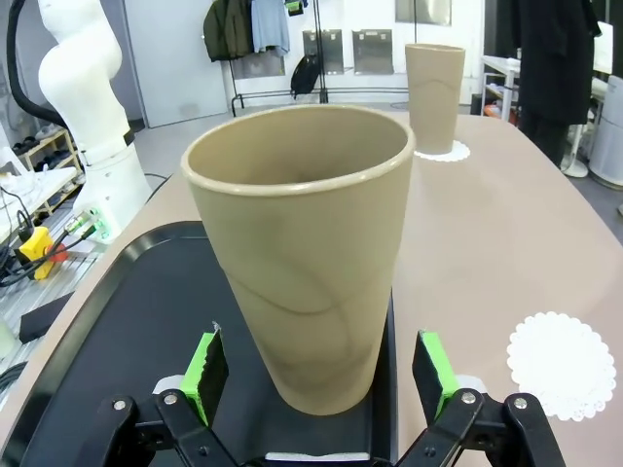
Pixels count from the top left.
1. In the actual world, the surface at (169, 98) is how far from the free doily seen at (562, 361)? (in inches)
~171.6 inches
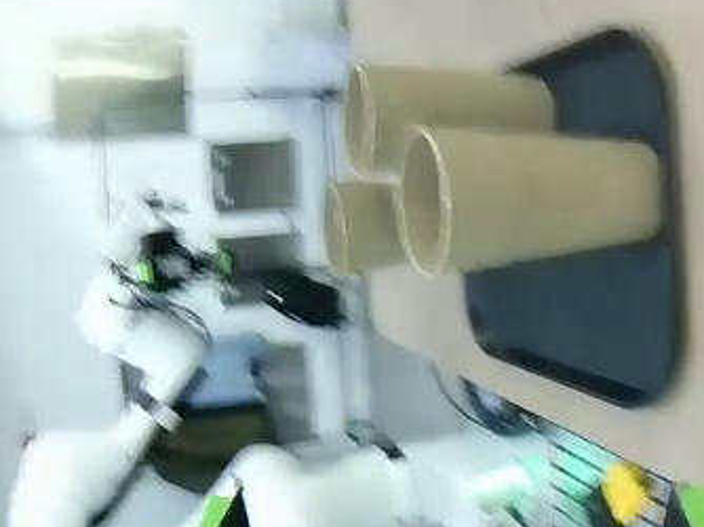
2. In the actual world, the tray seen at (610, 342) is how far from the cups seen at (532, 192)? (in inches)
~7.0 inches
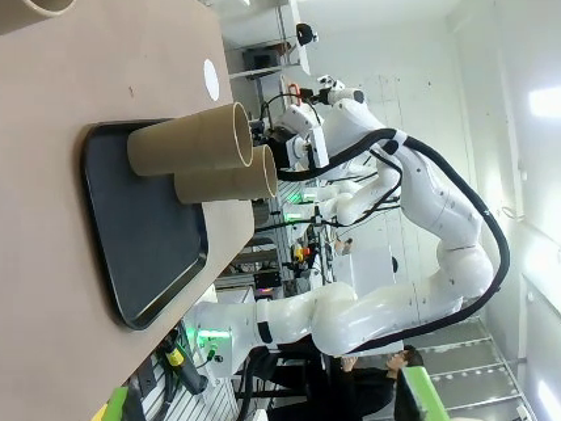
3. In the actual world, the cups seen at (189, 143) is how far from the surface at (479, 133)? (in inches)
~193.7 inches
